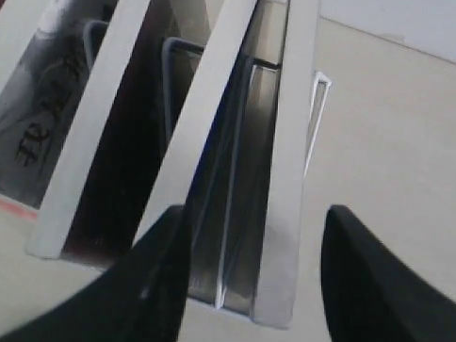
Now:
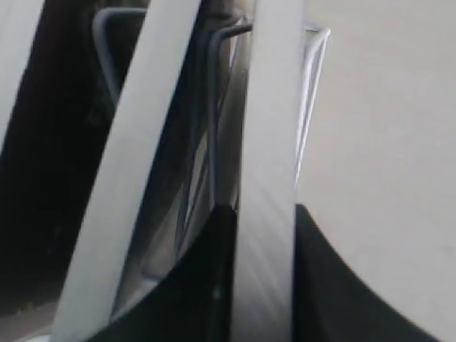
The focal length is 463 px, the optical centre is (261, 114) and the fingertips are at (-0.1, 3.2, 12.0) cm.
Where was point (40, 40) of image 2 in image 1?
[133, 60]
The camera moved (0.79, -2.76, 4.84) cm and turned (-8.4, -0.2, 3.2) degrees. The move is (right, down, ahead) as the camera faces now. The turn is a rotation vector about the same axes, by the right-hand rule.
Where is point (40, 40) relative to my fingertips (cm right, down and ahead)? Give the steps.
Same point in image 1: (133, 60)
Lens distortion: small
Corrected for the turn = (133, 60) rotated by (8.4, 0.2, -3.2) degrees = (126, -3)
Parallax in x = 126 − 40 = 86 px
Pixels from centre = 126 − 261 = -135 px
Depth = (focal length × move right − pixels from centre × move ahead) / parallax = (463 × 0.79 − (-135) × 4.84) / 86 = (365.77 − (-653.4)) / 86 = 1019.17 / 86 = 11.9 cm
Right of the camera = (x − centre x) × depth / focal length = (40 − 261) × 11.9 / 463 = -5.7 cm
Down from the camera = (y − centre y) × depth / focal length = (40 − 114) × 11.9 / 463 = -1.9 cm
Offset = (right, down, depth) − fingertips = (-5.7, -1.9, 11.9) − (-0.1, 3.2, 12.0) = (-5.6, -5.1, -0.1) cm
Between the fingers? no
